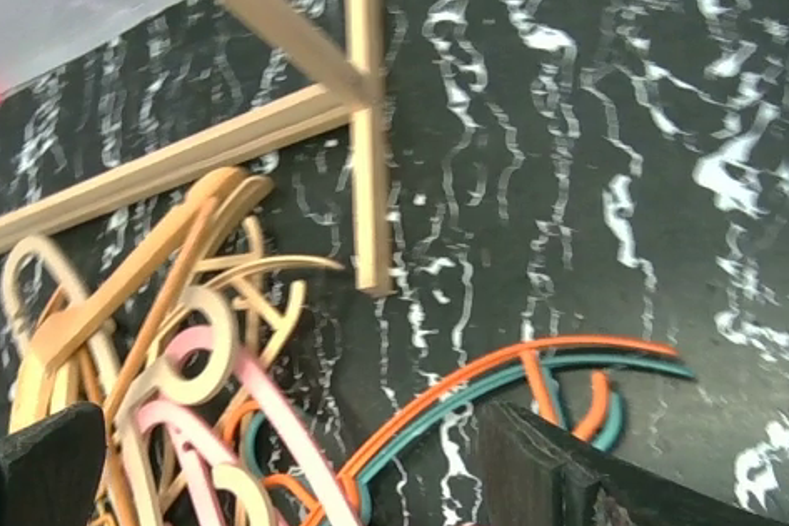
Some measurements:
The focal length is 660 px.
The side-to-side move that centers the gripper on the wooden rack at <349, 91> is 3 cm right.
The forward distance from the fingertips along the gripper's axis to the wooden rack at <349, 91> is 31 cm.
